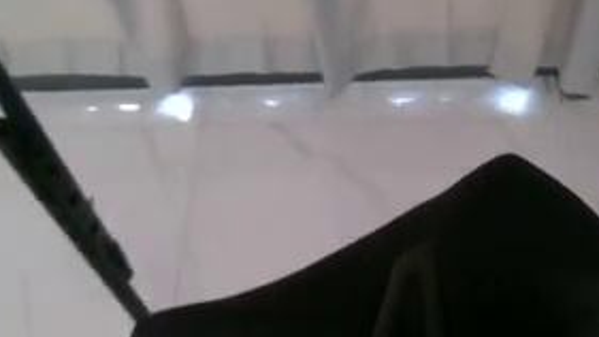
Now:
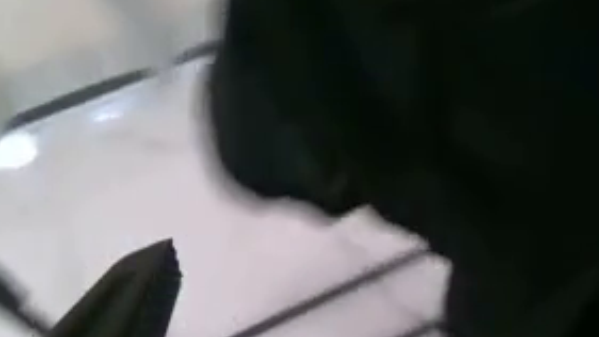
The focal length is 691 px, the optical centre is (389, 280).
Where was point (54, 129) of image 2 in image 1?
[224, 99]
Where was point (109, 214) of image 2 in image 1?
[240, 198]
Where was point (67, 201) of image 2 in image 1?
[208, 172]
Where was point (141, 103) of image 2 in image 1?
[308, 105]
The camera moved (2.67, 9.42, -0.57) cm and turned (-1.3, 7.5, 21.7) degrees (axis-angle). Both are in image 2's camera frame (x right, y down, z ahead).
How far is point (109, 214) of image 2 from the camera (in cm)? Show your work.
Same point in image 1: (240, 198)
Lens distortion: small
Corrected for the turn = (240, 198) rotated by (1.3, -7.5, -21.7) degrees = (120, 260)
Parallax in y = 260 - 214 = 46 px
Pixels from centre = 260 - 280 = -20 px
Depth = (focal length × move down - pixels from centre × move ahead) / parallax = (691 × 9.42 - (-20) × (-0.57)) / 46 = (6509.22 - 11.4) / 46 = 6497.82 / 46 = 141.3 cm
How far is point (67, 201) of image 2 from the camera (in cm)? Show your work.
Same point in image 1: (208, 172)
Lens distortion: small
Corrected for the turn = (208, 172) rotated by (1.3, -7.5, -21.7) degrees = (77, 247)
Parallax in y = 247 - 201 = 46 px
Pixels from centre = 247 - 280 = -33 px
Depth = (focal length × move down - pixels from centre × move ahead) / parallax = (691 × 9.42 - (-33) × (-0.57)) / 46 = (6509.22 - 18.81) / 46 = 6490.41 / 46 = 141.1 cm
